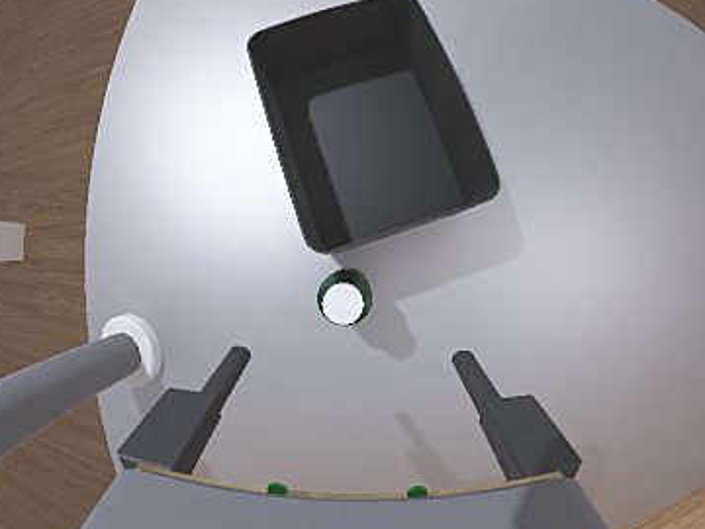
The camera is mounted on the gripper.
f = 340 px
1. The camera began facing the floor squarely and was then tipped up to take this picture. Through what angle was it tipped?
2 deg
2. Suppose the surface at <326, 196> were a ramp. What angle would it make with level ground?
0 deg
